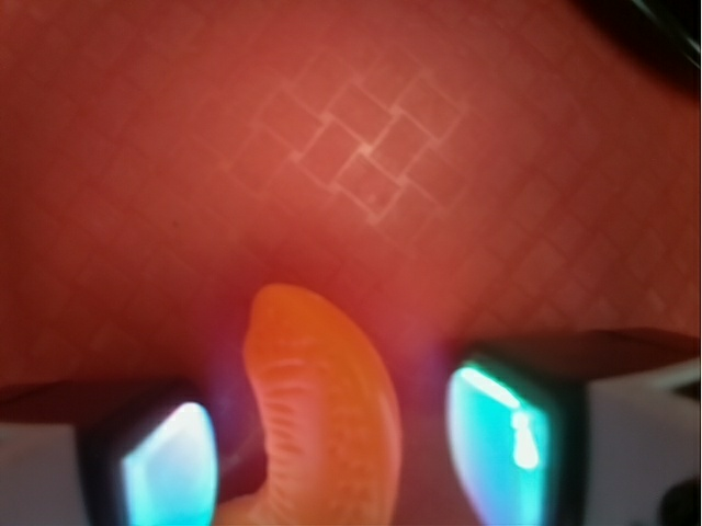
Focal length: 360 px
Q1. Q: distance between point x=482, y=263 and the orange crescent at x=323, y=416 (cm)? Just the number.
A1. 3.6

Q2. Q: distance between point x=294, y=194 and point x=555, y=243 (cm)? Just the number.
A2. 4.6

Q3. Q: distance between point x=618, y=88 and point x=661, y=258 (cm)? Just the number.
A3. 3.3

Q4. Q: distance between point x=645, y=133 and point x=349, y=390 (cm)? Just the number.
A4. 7.2

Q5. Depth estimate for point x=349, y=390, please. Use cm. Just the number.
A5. 5.1

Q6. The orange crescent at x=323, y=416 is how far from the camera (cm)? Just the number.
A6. 5.1

